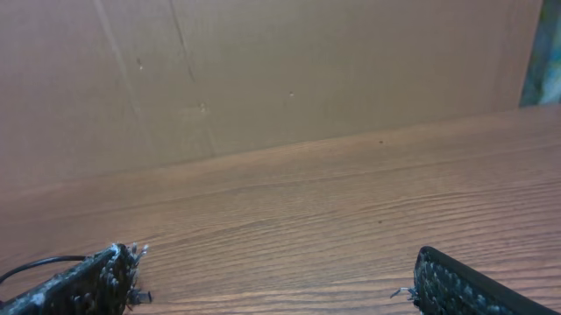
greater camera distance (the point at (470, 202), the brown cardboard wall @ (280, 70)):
the brown cardboard wall @ (280, 70)
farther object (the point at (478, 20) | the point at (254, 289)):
the point at (478, 20)
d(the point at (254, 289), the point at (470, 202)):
0.293 m
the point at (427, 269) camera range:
0.089 m
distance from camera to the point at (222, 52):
0.560 m
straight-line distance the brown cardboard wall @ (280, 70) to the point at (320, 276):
0.405 m
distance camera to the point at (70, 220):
0.512 m
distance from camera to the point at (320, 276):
0.306 m
